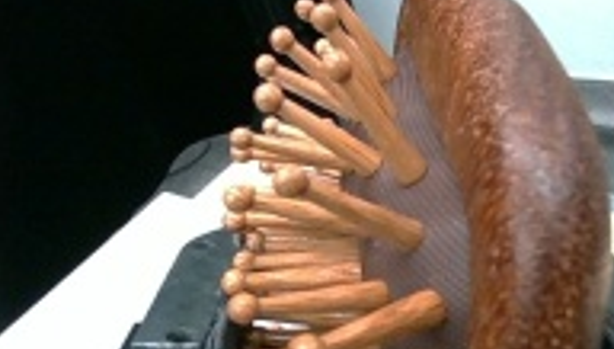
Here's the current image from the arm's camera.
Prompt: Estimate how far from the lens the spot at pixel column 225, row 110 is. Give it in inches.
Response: 65.0 in.

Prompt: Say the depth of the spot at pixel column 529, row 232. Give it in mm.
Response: 65 mm.

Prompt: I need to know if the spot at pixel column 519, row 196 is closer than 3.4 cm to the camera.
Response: No.

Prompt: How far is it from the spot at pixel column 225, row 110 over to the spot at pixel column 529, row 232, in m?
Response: 1.607 m.

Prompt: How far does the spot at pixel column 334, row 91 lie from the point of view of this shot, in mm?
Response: 105 mm.

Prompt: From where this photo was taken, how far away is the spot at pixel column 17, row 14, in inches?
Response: 51.5 in.

